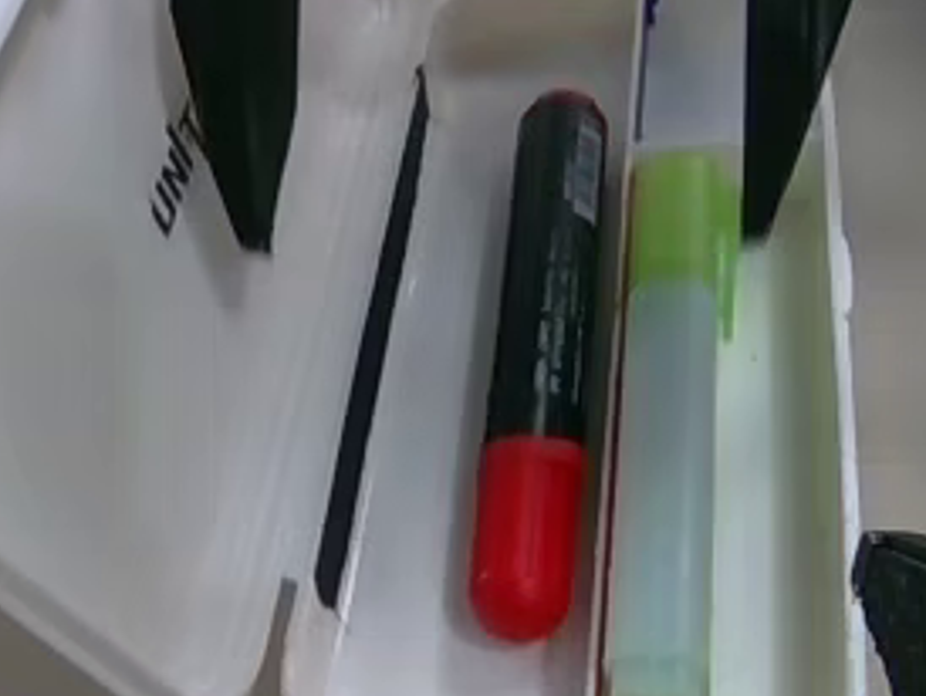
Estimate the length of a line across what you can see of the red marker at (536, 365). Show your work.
Physical size ≈ 1.6 cm
Edge pixels: (495, 361), (582, 371)
Size in the image = √((582 - 495)² + (371 - 361)²) = 88 px
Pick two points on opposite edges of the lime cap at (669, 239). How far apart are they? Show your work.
Physical size ≈ 2.0 cm
Edge pixels: (628, 237), (736, 244)
Size in the image = √((736 - 628)² + (244 - 237)²) = 108 px
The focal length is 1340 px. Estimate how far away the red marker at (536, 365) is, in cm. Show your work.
Distance from the camera = focal length × physical size / size in the image = 1340 × 1.6 / 88 = 24.4 cm
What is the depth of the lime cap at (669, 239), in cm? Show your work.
Distance from the camera = focal length × physical size / size in the image = 1340 × 2.0 / 108 = 24.8 cm
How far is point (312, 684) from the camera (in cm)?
22.8
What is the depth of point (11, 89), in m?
0.19
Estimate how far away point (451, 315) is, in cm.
27.2
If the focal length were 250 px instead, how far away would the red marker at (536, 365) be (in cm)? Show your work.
Distance from the camera = focal length × physical size / size in the image = 250 × 1.6 / 88 = 4.5 cm
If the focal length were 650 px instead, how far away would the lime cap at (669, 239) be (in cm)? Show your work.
Distance from the camera = focal length × physical size / size in the image = 650 × 2.0 / 108 = 12.0 cm
